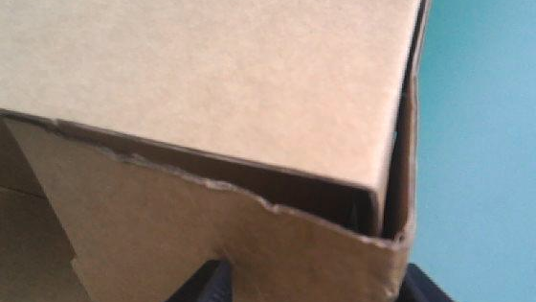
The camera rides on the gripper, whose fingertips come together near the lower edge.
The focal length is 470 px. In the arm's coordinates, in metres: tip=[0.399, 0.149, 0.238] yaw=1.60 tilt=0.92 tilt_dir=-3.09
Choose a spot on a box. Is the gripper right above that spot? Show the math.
Box: at (201, 113)
Going straight down, the gripper lands at: (310, 295)
Gap right in the picture: about -0.025 m
Gap up in the picture: about 0.032 m
Picture right, in the arm's axes = (cos(yaw), sin(yaw)) = (cos(1.60), sin(1.60)) = (-0.029, 1.000)
Picture up, in the arm's axes = (-sin(yaw), cos(yaw)) = (-1.000, -0.029)
Move = gap right * picture right + gap up * picture up = -0.025 * (-0.029, 1.000) + 0.032 * (-1.000, -0.029) = (-0.031, -0.026) m
New position = tip + move = (0.399, 0.149) + (-0.031, -0.026) = (0.368, 0.123) m
Length of the move = sqrt((-0.031)^2 + (-0.026)^2) = 0.040 m
Lined up (within 0.02 m)? 0.040 >= 0.02, so no
